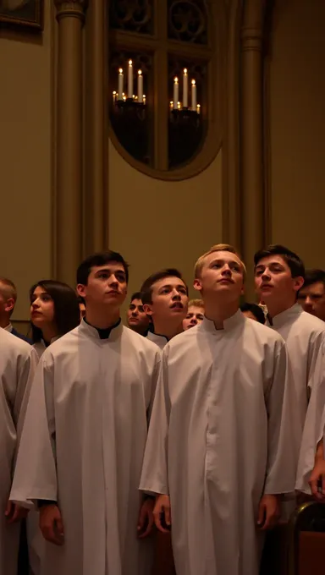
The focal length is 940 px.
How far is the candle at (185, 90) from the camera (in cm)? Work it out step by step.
Edge pixels: (185, 68), (185, 108)
Physical size ≈ 35.4 cm
Size in the image = 108 - 68 = 40 px
Depth = focal length * physical size / size in the image = 940 * 35.4 / 40 = 831.9 cm
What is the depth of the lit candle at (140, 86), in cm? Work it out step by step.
Edge pixels: (140, 69), (140, 102)
Physical size ≈ 28.5 cm
Size in the image = 102 - 69 = 33 px
Depth = focal length * physical size / size in the image = 940 * 28.5 / 33 = 811.8 cm
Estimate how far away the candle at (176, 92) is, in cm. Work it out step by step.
Edge pixels: (175, 76), (176, 109)
Physical size ≈ 28.8 cm
Size in the image = sqrt((176 - 175)^2 + (109 - 76)^2) = 33 px
Depth = focal length * physical size / size in the image = 940 * 28.8 / 33 = 820.4 cm
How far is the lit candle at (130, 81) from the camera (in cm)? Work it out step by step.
Edge pixels: (130, 59), (130, 98)
Physical size ≈ 33.6 cm
Size in the image = 98 - 59 = 39 px
Depth = focal length * physical size / size in the image = 940 * 33.6 / 39 = 809.8 cm
